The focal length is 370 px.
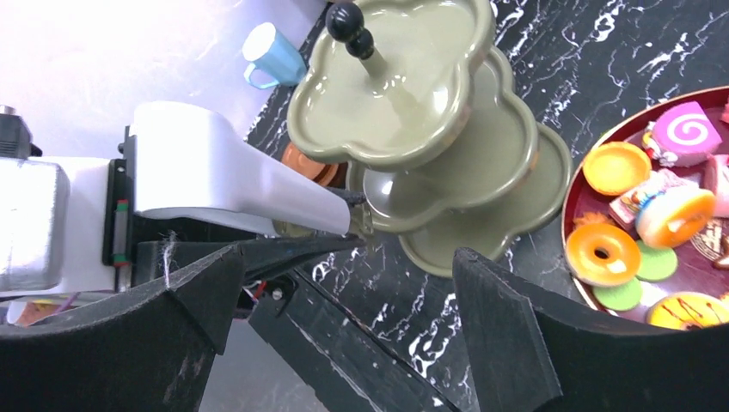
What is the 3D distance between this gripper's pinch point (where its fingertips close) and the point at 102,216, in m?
0.111

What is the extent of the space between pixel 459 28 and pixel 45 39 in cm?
64.4

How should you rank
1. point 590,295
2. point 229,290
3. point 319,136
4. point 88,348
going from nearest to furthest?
1. point 88,348
2. point 229,290
3. point 319,136
4. point 590,295

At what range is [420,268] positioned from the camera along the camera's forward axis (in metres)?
0.515

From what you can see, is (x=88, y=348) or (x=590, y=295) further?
(x=590, y=295)

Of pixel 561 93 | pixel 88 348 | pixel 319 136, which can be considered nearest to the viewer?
pixel 88 348

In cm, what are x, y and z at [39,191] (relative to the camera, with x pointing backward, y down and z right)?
(-11.7, -0.6, -10.4)

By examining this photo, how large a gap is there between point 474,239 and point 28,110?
0.723m

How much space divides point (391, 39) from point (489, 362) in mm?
315

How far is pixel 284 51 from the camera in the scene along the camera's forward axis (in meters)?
0.716

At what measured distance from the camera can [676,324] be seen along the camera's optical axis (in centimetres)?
34.2

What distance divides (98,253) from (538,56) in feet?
1.879

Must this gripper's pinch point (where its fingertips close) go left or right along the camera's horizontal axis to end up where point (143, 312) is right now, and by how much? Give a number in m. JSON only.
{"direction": "left", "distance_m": 0.041}

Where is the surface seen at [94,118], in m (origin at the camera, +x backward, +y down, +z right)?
(-0.660, -0.163, -0.485)

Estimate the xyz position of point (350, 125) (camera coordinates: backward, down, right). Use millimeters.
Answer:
(-334, -75, -13)

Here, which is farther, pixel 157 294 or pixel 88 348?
pixel 157 294

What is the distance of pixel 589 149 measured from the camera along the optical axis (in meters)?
0.457

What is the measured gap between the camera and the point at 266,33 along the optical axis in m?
0.703

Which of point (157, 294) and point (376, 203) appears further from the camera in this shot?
point (376, 203)

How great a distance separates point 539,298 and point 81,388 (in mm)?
95

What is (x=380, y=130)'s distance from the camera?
0.315m

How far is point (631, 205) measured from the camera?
38.0 centimetres

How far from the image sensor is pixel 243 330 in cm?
65.8

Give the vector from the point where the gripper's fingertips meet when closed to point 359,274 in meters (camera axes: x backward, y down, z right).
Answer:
(-0.423, 0.081, 0.000)

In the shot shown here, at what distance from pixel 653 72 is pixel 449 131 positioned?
355 mm

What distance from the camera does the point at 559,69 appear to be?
0.509 metres

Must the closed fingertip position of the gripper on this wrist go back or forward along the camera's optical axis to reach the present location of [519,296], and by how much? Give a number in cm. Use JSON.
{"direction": "back", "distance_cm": 6.0}
